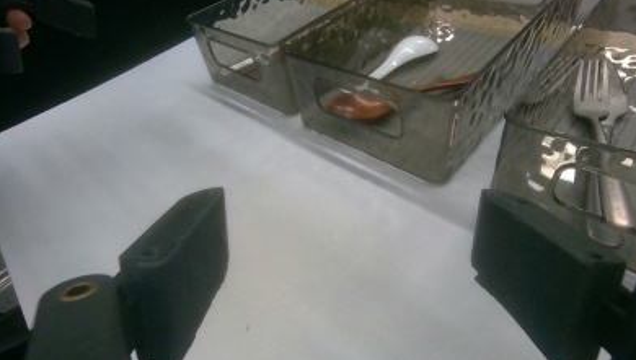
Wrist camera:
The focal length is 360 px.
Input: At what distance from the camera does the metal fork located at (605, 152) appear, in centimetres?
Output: It's about 16.5 centimetres away.
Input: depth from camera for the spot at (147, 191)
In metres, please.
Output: Approximately 0.318 metres.
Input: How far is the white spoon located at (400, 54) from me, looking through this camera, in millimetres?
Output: Its depth is about 379 millimetres.
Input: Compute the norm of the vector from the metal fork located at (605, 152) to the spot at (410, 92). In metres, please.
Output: About 0.105 metres.
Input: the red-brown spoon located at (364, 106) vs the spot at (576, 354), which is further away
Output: It's the red-brown spoon located at (364, 106).
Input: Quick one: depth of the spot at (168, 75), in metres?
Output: Depth: 0.475 metres.
